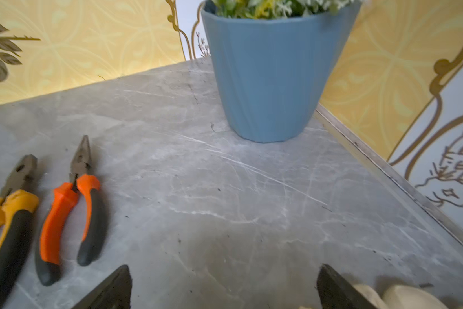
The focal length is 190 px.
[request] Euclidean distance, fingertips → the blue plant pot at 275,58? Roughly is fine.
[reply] 15 centimetres
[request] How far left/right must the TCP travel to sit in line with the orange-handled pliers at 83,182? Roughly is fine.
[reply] left 14 centimetres
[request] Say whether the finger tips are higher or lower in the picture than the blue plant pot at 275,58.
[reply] lower
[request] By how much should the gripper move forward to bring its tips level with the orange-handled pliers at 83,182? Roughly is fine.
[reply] 10 centimetres
